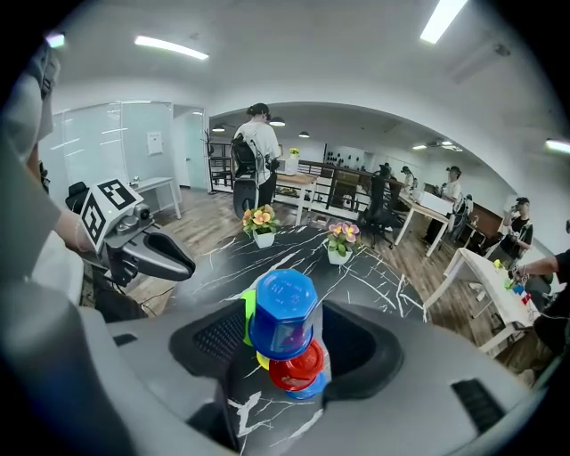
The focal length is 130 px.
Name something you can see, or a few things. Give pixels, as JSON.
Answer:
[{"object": "blue cup", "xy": [283, 321]}, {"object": "red cup", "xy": [295, 365]}]

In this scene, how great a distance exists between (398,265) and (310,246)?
69.91 inches

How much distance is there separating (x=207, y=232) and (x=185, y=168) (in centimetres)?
292.7

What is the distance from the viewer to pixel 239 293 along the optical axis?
0.334 meters

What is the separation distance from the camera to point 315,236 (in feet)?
2.001

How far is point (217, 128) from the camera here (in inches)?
135.03

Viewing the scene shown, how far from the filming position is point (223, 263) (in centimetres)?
42.3

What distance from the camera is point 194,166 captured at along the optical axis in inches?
122.24

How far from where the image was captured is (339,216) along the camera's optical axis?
2530mm

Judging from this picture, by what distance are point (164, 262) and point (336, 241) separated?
0.415m

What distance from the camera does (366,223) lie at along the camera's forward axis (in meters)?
2.122

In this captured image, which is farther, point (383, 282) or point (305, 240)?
point (305, 240)

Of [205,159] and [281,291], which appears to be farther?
[205,159]

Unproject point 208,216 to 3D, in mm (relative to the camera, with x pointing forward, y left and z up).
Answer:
(2301, 1400, 325)

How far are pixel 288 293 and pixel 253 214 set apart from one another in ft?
1.263

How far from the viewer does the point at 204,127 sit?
246.5cm

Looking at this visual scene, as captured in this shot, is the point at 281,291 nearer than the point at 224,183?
Yes

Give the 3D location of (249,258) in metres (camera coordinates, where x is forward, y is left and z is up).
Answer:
(0.454, 0.119, -0.084)
